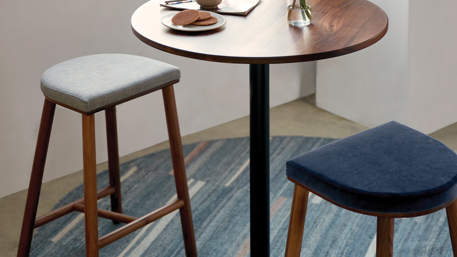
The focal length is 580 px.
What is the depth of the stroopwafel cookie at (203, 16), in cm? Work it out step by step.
Edges: (195, 20), (210, 13)
Actual span: about 4.9 cm
Span in pixels = sqrt((210 - 195)^2 + (20 - 13)^2) = 17 px
Distance from the camera = focal length * actual span / span in pixels = 580 * 4.9 / 17 = 167.2 cm
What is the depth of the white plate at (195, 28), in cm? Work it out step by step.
Edges: (161, 22), (226, 21)
Actual span: about 18.2 cm
Span in pixels = sqrt((226 - 161)^2 + (22 - 21)^2) = 65 px
Distance from the camera = focal length * actual span / span in pixels = 580 * 18.2 / 65 = 162.4 cm
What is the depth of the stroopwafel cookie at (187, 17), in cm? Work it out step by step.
Edges: (171, 21), (199, 13)
Actual span: about 8.3 cm
Span in pixels = sqrt((199 - 171)^2 + (21 - 13)^2) = 29 px
Distance from the camera = focal length * actual span / span in pixels = 580 * 8.3 / 29 = 166.0 cm
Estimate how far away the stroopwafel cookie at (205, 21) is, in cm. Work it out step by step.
Edges: (192, 24), (216, 17)
Actual span: about 7.1 cm
Span in pixels = sqrt((216 - 192)^2 + (24 - 17)^2) = 25 px
Distance from the camera = focal length * actual span / span in pixels = 580 * 7.1 / 25 = 164.7 cm
